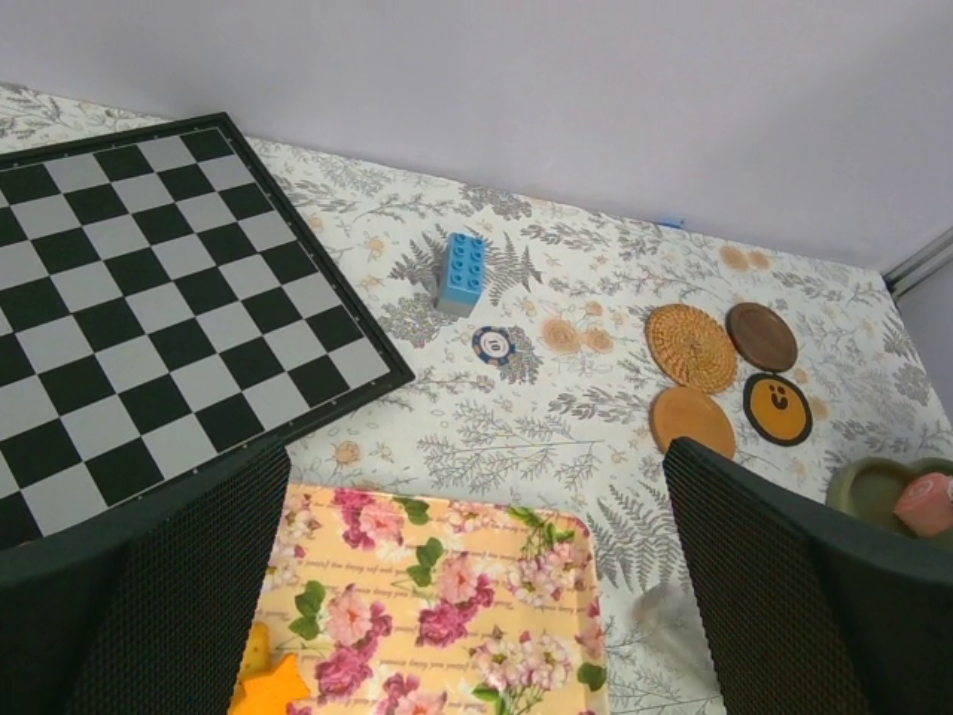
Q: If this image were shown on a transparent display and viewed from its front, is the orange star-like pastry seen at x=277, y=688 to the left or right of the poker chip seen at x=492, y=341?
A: left
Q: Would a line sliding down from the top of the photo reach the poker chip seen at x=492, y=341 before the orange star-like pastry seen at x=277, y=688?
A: yes
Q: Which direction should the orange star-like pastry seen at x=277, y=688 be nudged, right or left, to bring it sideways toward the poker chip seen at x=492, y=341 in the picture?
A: right
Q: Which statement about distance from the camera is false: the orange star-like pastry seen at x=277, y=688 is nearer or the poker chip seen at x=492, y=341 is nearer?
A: the poker chip is nearer
